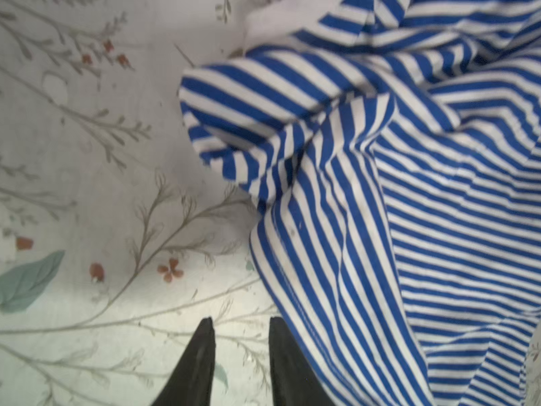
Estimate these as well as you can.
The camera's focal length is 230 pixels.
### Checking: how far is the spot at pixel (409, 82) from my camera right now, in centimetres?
11.1

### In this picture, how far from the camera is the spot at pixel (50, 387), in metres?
0.096

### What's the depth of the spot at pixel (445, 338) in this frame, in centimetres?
18.6

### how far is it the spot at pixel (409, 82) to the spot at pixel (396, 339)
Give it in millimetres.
123

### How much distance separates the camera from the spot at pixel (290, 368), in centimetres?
6.9

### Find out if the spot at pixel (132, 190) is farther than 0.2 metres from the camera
no

